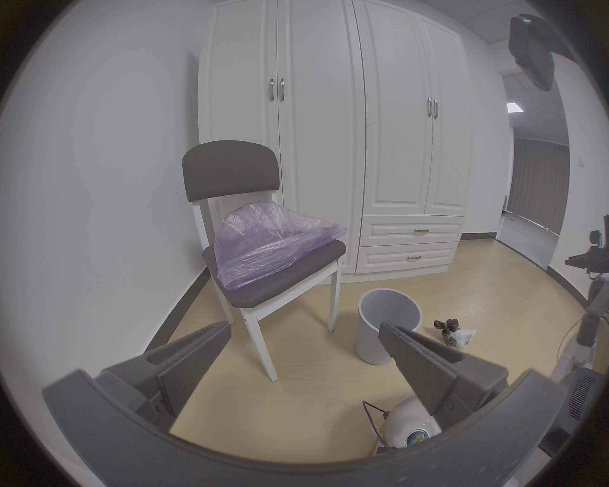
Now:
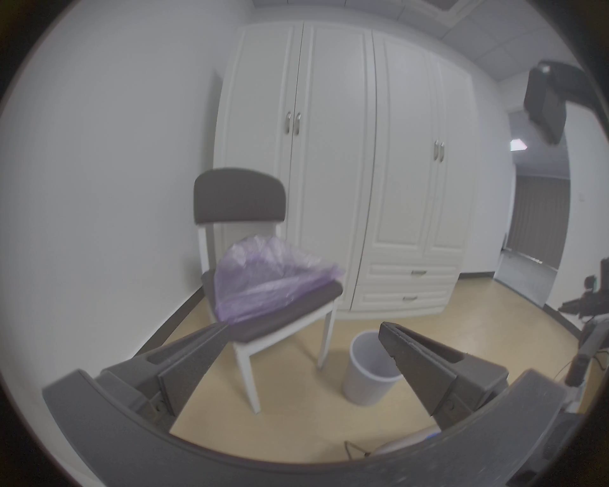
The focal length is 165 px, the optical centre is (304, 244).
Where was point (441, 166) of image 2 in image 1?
[436, 123]
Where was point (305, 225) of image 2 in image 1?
[301, 191]
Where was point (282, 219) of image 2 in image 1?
[276, 187]
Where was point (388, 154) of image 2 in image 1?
[379, 111]
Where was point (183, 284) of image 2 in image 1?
[187, 267]
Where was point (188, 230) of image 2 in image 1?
[185, 212]
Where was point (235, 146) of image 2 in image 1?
[220, 120]
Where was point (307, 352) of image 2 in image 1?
[317, 318]
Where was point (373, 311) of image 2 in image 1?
[378, 272]
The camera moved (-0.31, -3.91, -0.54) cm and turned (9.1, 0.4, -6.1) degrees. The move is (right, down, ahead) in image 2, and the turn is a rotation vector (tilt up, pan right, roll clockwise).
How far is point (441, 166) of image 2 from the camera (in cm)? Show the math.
Match in image 1: (436, 123)
Lens distortion: too large to triangulate
Depth by eye ≈ 69.5 cm
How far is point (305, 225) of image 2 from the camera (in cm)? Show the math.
Match in image 1: (301, 191)
Lens distortion: small
With the camera's turn undone = (301, 191) rotated by (-9.1, -0.4, 6.1) degrees = (304, 219)
Shift in y = 219 - 225 = -6 px, too small to triangulate
Depth by eye ≈ 80.0 cm
